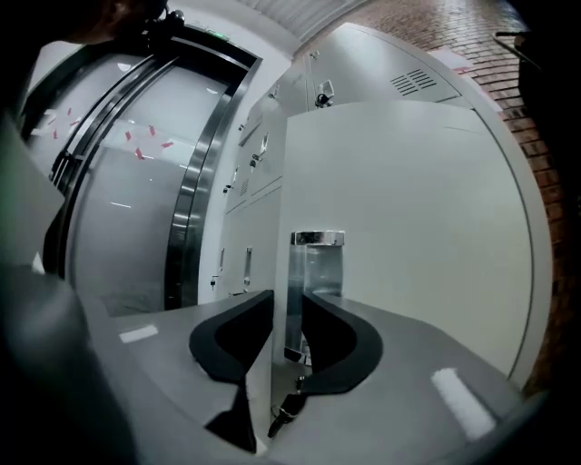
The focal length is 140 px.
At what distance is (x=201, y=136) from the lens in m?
0.819

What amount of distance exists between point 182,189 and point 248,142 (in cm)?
50.7

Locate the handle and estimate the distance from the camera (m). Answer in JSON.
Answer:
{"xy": [316, 272], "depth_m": 0.105}

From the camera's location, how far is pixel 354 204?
10.7cm

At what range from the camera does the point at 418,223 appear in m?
0.084

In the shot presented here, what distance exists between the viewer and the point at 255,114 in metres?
0.680

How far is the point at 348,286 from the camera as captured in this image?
3.87 inches

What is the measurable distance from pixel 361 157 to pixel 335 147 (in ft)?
0.086

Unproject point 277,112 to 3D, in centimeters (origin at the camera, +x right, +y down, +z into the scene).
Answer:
(-5.3, -48.3, 46.1)

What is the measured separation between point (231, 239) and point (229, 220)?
120 millimetres

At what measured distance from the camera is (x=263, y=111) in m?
0.598

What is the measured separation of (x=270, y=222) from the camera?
33.2 centimetres

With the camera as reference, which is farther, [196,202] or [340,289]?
[196,202]

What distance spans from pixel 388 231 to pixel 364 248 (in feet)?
0.078

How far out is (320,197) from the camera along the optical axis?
0.115m

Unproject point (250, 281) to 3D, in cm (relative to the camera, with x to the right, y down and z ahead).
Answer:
(-11.1, 14.4, 35.7)

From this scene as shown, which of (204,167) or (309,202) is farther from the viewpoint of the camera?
(204,167)
